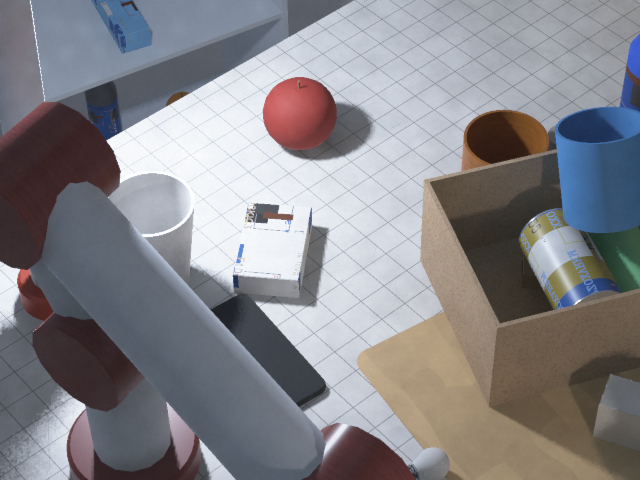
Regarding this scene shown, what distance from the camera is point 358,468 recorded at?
1174 millimetres

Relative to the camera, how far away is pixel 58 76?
2432 millimetres

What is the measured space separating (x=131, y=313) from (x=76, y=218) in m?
0.088

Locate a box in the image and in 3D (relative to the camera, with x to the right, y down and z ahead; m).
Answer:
[273, 250], at (-0.048, 0.011, 1.647)

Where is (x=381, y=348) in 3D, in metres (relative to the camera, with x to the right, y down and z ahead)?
(0.062, 0.109, 1.593)

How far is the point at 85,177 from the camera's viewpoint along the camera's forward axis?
4.134 feet

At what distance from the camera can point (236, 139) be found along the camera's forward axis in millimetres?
1801

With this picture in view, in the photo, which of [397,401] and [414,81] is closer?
[397,401]

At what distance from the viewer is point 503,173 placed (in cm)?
160.5

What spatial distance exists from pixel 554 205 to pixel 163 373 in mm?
600

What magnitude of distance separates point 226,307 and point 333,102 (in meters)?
0.282

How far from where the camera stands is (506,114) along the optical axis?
1.707 meters

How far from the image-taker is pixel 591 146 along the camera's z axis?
1500mm

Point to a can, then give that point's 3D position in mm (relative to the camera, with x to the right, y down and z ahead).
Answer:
(565, 261), at (239, 21, 1550)

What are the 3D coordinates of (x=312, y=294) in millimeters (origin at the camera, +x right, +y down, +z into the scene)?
(-8, 56, 1643)

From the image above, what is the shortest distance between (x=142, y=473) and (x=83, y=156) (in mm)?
342

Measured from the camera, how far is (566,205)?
5.110ft

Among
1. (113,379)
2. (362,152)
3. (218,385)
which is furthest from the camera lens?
(362,152)

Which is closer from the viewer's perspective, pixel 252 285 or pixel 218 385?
pixel 218 385
